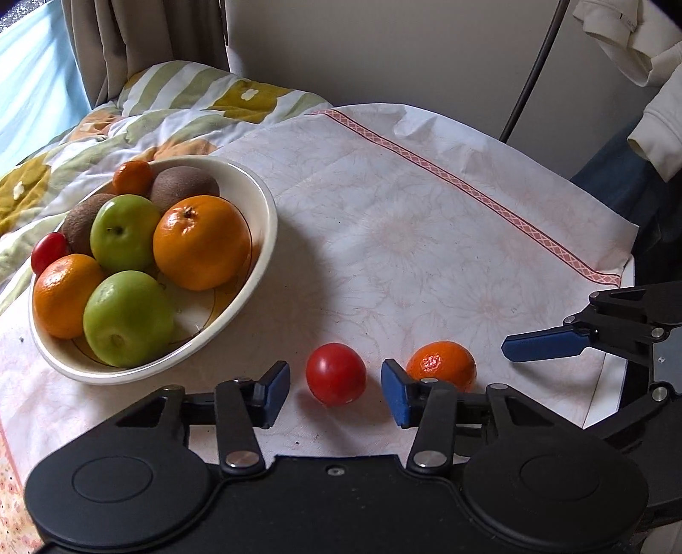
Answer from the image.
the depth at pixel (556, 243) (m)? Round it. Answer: 0.25
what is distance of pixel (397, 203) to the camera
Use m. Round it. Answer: 0.27
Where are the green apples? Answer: The green apples are in the white bowl with the other fruit.
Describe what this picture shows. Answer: A black robot gripper with blue fingertips reaches around a red tomato on a cloth-covered table, with a small orange citrus fruit beside it, a bowl of fruit to the left and a second gripper at the right.
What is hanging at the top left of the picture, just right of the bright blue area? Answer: A brown curtain
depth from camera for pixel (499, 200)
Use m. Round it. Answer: 0.28
